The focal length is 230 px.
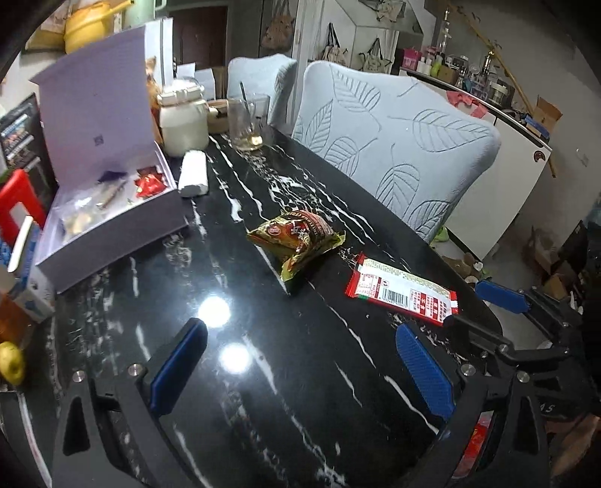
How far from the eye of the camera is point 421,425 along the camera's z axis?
0.14 metres

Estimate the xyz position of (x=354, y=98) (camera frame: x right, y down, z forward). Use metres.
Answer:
(0.116, -0.325, 0.391)

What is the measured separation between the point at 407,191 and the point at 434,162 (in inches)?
2.81

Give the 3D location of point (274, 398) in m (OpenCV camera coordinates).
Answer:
(-0.020, 0.114, 0.157)

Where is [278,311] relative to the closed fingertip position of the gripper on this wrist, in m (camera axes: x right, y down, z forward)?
(-0.019, 0.018, 0.079)

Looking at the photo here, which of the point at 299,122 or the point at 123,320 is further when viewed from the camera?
the point at 299,122

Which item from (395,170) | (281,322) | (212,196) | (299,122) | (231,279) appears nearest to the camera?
(281,322)

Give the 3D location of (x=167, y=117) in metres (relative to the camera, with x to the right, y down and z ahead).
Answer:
(-0.238, -0.248, 0.313)

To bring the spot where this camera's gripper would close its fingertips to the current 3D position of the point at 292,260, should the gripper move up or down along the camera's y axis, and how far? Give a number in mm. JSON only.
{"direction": "up", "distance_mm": 29}

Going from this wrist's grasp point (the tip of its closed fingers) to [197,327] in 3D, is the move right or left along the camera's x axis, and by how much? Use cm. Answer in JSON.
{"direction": "left", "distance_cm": 4.8}

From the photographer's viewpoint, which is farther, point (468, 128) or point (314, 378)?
point (468, 128)

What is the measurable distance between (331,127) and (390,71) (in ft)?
7.69

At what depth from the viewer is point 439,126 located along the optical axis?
0.944ft

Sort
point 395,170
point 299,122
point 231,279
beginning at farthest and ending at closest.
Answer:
point 299,122
point 395,170
point 231,279

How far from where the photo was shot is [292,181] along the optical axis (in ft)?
1.17

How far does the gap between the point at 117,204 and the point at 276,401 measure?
1.196 feet

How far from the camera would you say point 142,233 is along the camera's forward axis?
0.754 ft

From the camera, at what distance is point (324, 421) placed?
14.6cm

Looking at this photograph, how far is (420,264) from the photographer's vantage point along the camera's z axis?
266 millimetres

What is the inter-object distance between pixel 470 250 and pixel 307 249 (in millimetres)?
1639

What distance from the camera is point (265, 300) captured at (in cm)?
21.6

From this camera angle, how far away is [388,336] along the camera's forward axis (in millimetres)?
200

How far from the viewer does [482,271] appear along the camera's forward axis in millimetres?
1195

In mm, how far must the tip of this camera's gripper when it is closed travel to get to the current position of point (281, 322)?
78

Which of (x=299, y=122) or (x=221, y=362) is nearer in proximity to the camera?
(x=221, y=362)

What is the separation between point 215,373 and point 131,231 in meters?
0.19

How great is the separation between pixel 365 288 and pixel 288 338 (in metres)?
0.09
